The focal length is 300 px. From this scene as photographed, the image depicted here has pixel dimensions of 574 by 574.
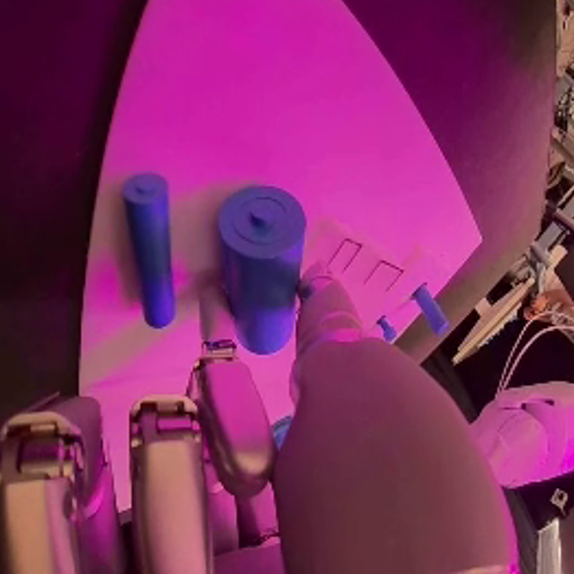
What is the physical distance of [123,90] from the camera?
72 mm

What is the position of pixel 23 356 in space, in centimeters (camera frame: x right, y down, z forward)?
(-11.7, 1.8, 9.9)

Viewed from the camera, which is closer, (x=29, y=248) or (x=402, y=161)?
(x=29, y=248)

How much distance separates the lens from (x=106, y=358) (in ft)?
0.41

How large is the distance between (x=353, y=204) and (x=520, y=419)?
0.36m

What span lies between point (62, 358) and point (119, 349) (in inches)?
1.13

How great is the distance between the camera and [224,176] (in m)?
0.11

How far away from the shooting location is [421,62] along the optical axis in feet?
0.40

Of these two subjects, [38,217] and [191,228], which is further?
[191,228]

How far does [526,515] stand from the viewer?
1.94m

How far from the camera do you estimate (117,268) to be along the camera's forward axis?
10.4 centimetres

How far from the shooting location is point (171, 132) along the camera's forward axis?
0.288 feet

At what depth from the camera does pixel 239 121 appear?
0.10 m

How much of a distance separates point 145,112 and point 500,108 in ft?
0.76

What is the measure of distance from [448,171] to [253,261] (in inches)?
6.64

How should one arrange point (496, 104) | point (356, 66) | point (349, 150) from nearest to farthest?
point (356, 66) → point (349, 150) → point (496, 104)

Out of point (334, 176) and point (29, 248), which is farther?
point (334, 176)

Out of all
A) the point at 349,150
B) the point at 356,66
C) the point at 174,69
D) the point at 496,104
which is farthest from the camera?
the point at 496,104

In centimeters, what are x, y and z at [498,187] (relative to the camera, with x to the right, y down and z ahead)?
(22.0, -9.5, 26.7)

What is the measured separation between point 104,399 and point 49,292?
6.8 centimetres

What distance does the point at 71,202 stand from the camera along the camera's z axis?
8.3 cm

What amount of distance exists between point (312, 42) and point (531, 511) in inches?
141.30

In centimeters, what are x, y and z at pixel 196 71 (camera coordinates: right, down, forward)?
(-2.6, -5.3, 8.1)
